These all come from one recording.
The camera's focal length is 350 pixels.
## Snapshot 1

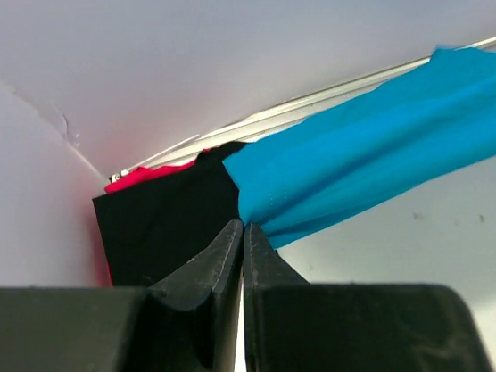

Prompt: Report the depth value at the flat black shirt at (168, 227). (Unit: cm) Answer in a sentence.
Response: Its depth is about 58 centimeters.

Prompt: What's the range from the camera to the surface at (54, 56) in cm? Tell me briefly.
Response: Estimated at 48 centimeters.

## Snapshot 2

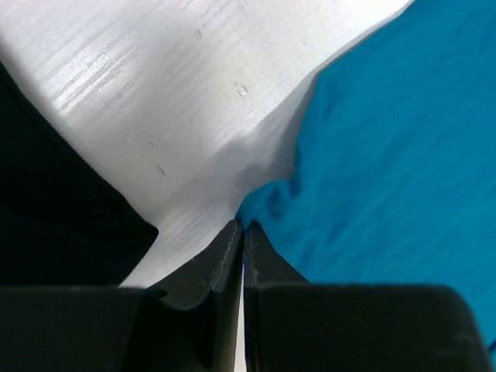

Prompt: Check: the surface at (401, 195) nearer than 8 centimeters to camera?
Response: nope

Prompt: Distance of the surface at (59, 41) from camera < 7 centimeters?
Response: nope

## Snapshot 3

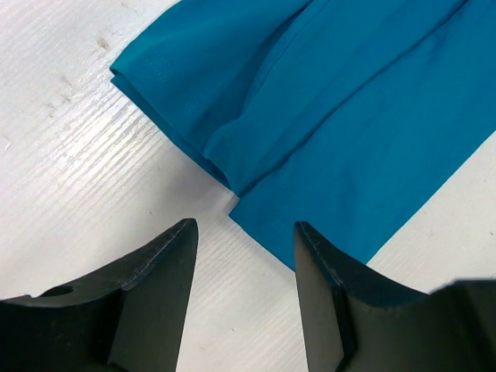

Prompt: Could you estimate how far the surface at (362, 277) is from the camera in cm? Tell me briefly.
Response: 8 centimeters, roughly.

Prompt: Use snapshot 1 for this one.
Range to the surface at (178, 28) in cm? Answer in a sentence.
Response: I'd say 50 centimeters.

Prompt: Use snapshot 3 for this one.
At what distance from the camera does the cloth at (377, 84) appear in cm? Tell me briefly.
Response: Approximately 22 centimeters.

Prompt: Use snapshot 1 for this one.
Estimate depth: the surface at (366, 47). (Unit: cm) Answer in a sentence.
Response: Its depth is about 64 centimeters.

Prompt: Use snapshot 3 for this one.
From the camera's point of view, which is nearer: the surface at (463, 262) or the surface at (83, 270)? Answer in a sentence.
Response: The surface at (83, 270) is the nearer one.

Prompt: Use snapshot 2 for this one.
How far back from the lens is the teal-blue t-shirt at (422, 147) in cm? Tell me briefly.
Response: About 18 centimeters.

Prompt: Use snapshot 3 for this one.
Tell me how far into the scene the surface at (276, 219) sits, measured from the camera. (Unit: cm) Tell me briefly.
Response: 23 centimeters, roughly.

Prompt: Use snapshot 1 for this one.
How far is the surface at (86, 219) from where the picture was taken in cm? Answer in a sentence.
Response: The camera is 60 centimeters from the surface at (86, 219).

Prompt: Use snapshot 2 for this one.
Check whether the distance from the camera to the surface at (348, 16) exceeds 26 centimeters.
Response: nope

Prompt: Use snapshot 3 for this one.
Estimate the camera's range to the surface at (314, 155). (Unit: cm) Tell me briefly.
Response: Close to 23 centimeters.

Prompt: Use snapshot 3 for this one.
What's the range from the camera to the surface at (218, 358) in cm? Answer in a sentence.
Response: The camera is 25 centimeters from the surface at (218, 358).

